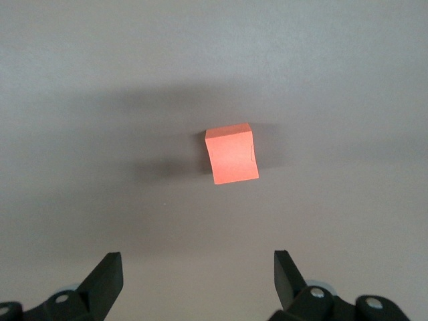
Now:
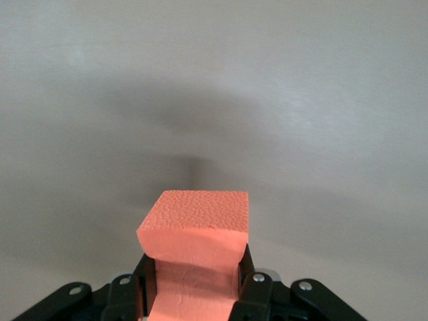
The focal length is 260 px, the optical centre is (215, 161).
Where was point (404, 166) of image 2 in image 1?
[274, 43]
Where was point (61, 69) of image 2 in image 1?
out of view
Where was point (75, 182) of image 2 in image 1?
[42, 151]
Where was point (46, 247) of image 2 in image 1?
[44, 212]
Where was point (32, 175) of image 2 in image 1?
[8, 159]
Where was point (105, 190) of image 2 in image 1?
[67, 149]
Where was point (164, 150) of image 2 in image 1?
[96, 100]
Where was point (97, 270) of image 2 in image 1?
[88, 215]
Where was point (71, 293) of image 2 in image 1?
on the gripper
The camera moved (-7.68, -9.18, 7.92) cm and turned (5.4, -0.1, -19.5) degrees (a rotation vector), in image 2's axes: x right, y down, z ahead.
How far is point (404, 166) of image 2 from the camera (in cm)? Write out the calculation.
Match in image 1: (274, 43)
Lens distortion: small
With the camera's turn undone = (274, 43) rotated by (-5.4, 0.1, 19.5) degrees = (303, 96)
Shift in x = 303 - 404 = -101 px
Pixels from centre = 303 - 215 = 88 px
Depth = (focal length × move right - pixels from centre × move ahead) / shift = (260 × (-7.68) - 88 × 7.92) / (-101) = (-1996.8 - 696.96) / (-101) = -2693.76 / (-101) = 26.7 cm
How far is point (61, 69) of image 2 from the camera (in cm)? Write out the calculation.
Match in image 1: out of view, so can't triangulate
Depth ≈ 29.1 cm
